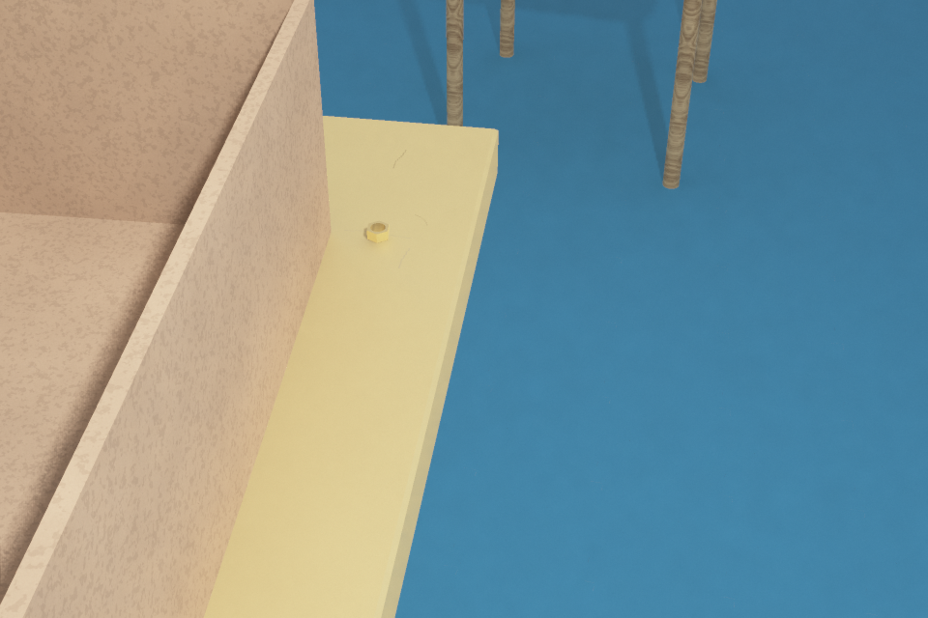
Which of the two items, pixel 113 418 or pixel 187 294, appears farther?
pixel 187 294

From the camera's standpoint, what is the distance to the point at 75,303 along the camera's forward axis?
56.1 centimetres

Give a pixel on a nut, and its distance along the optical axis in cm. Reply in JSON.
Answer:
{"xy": [378, 232], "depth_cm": 60.0}

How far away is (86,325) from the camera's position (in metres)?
0.549

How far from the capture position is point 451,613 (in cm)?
150.6

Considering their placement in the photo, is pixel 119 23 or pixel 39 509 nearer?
pixel 39 509

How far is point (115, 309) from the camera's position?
0.558m

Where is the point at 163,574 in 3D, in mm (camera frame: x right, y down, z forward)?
(-89, 79, 387)

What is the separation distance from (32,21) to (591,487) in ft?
3.992

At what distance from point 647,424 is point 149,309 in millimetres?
1431

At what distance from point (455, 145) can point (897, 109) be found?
1.941 meters

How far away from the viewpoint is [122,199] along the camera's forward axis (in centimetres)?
60.2

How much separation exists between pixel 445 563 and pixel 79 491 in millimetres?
1278

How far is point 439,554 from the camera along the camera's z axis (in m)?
1.575

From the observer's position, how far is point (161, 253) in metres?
0.590

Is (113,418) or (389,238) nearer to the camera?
(113,418)

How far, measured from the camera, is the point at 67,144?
58.7 centimetres

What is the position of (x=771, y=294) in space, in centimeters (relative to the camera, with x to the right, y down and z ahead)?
(46.6, -2.1, 197.5)
